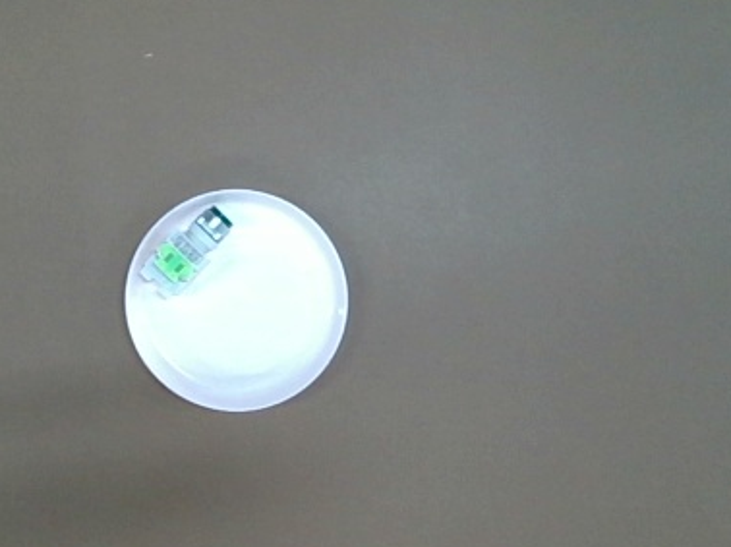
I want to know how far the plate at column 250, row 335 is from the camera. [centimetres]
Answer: About 63.9 centimetres from the camera.
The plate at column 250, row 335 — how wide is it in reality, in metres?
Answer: 0.184 metres or so.
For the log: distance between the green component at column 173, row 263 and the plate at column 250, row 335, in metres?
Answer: I'd say 0.091 metres.
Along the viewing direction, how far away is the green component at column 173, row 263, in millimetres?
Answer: Close to 606 millimetres.
